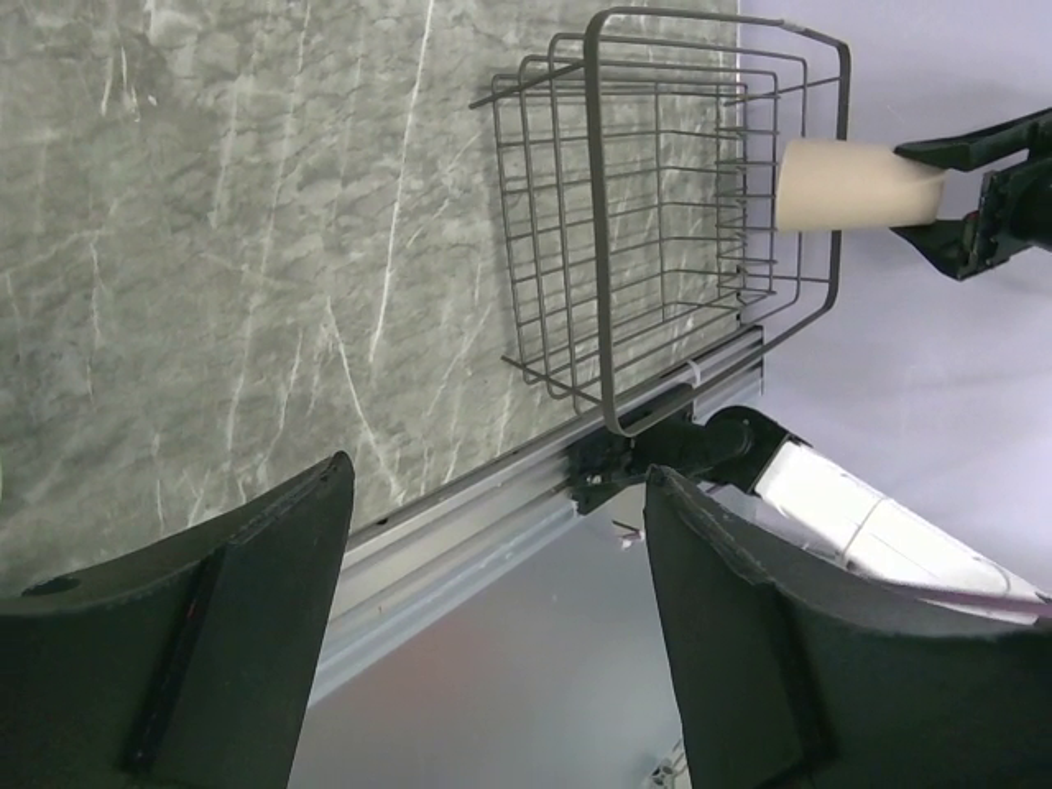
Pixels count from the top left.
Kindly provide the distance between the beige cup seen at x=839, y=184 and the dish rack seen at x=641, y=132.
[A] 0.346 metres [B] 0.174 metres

[B] 0.174 metres

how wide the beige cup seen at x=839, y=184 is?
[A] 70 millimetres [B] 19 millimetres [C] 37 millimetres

[A] 70 millimetres

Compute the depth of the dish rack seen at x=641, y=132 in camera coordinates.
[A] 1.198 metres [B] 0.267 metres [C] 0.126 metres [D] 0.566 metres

[D] 0.566 metres

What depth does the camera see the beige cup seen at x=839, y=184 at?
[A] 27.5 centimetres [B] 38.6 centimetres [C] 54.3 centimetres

[C] 54.3 centimetres

